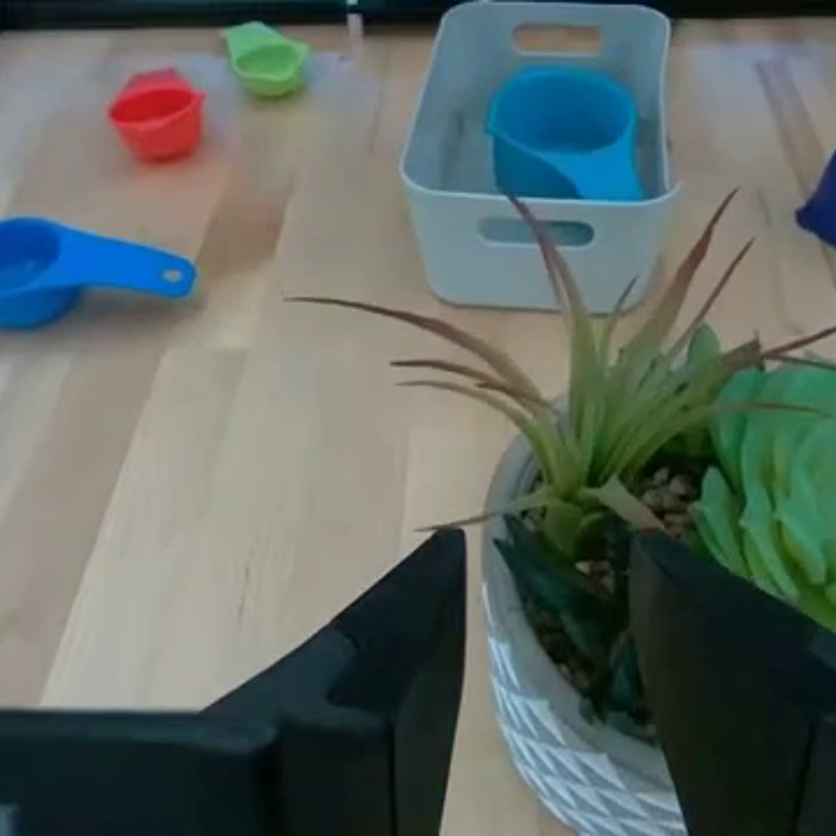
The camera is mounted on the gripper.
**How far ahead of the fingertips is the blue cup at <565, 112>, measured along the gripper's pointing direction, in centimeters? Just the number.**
40.7

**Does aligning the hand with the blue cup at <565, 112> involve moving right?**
Yes.

